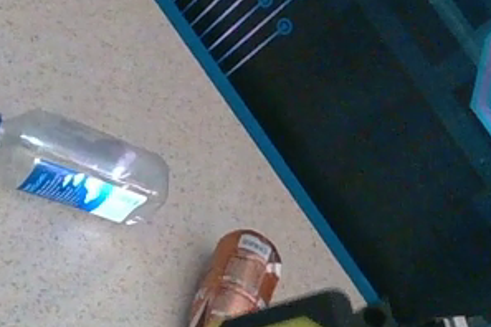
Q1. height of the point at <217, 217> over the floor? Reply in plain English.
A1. It's 0 millimetres up.

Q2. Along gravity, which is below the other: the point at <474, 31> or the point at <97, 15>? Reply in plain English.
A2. The point at <97, 15> is lower.

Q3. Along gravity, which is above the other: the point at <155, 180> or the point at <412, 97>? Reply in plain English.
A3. The point at <412, 97> is higher.

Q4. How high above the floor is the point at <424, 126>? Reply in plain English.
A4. It's 151 millimetres up.

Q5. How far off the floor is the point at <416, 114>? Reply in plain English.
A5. It's 152 millimetres up.

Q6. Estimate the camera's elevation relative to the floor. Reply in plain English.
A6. It's 399 millimetres up.

